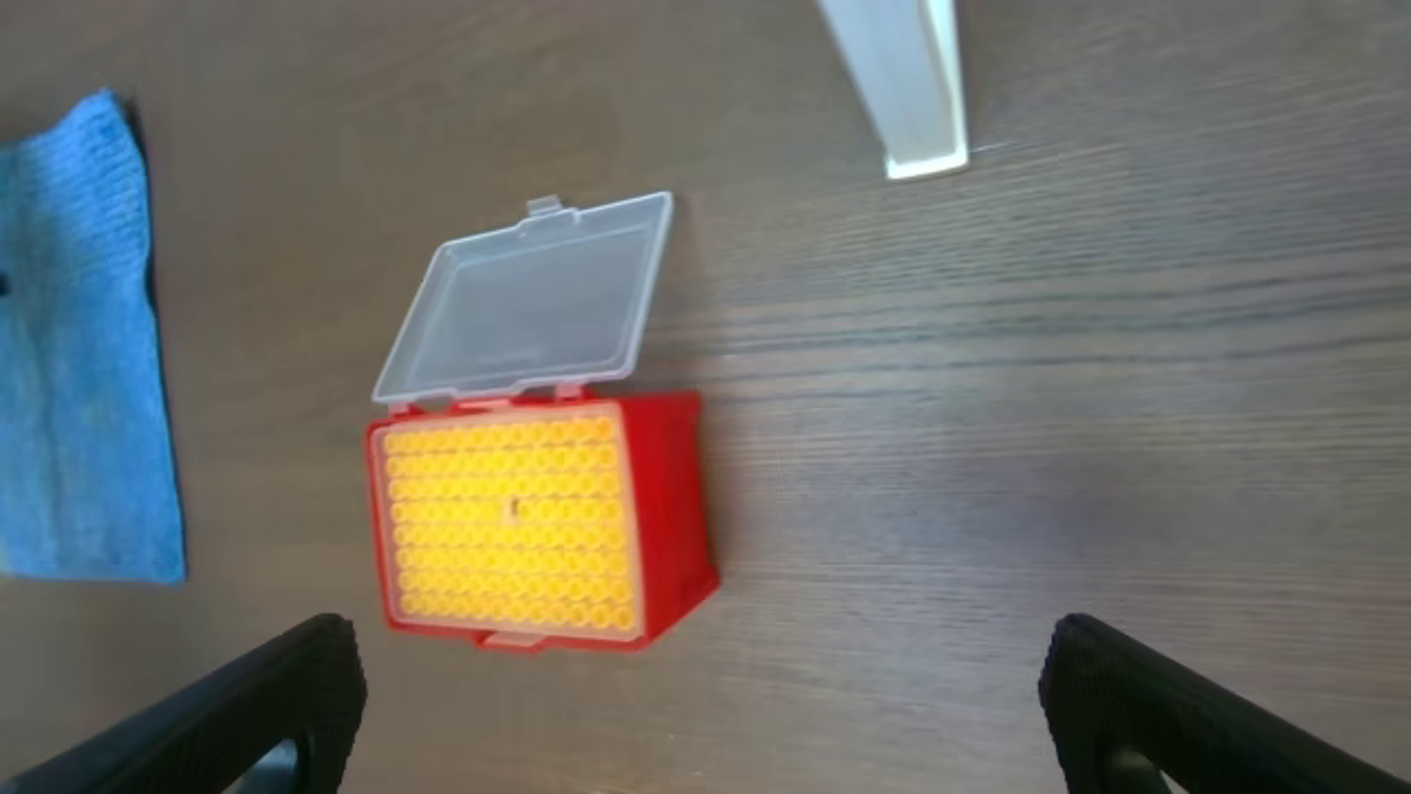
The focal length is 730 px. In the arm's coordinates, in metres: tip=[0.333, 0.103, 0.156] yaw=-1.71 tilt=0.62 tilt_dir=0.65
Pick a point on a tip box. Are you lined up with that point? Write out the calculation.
Tip box: pixel (541, 548)
Spot straight below the gripper: (928, 463)
Error right in the image ≈ -0.121 m
Error up in the image ≈ -0.033 m
Image right, in the arm's axes = (cos(yaw), sin(yaw)) = (cos(-1.71), sin(-1.71)) = (-0.139, -0.990)
Image up, in the arm's axes = (-sin(yaw), cos(yaw)) = (0.990, -0.139)
Move = error right × image right + error up × image up = -0.121 × (-0.139, -0.990) + (-0.033) × (0.990, -0.139) = (-0.016, 0.124) m
Goal = tip + move = (0.333, 0.103) + (-0.016, 0.124) = (0.317, 0.227) m
Length of the move = √((-0.016)² + 0.124²) = 0.125 m
Lined up (within 0.02 m)? 0.125 ≥ 0.02, so no
